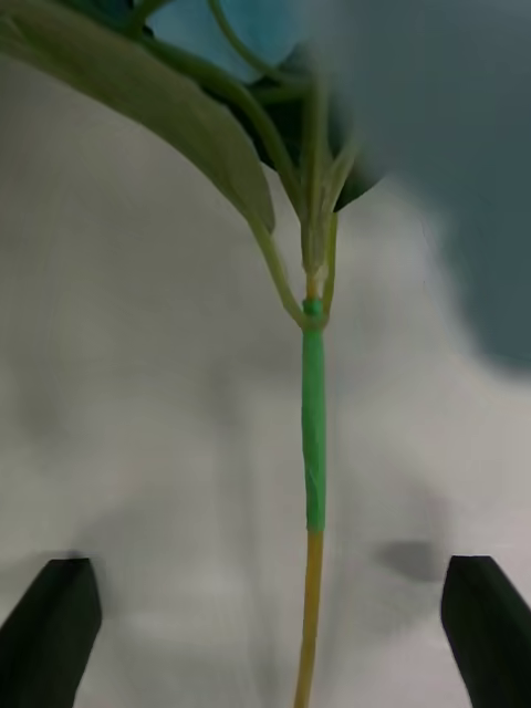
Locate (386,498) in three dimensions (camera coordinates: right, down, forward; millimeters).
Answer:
(29, 33, 101)

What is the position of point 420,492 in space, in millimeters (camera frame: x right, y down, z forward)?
(37, 32, 101)

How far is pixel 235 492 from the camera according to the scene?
0.332 ft

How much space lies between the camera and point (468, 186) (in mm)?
98

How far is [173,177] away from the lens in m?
0.093

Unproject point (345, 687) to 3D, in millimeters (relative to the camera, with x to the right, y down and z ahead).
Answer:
(21, 81, 105)

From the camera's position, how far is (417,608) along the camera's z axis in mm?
104

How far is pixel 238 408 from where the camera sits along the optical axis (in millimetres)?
97

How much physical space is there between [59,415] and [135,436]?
17mm

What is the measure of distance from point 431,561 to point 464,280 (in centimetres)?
6.8

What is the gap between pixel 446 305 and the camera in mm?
100

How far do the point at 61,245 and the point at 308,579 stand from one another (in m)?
0.096

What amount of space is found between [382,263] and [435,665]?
0.098m

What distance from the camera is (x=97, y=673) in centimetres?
10.5

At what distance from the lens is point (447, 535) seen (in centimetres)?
10.2

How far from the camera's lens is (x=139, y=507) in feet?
0.323

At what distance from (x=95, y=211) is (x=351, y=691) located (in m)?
0.128

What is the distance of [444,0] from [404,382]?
85mm
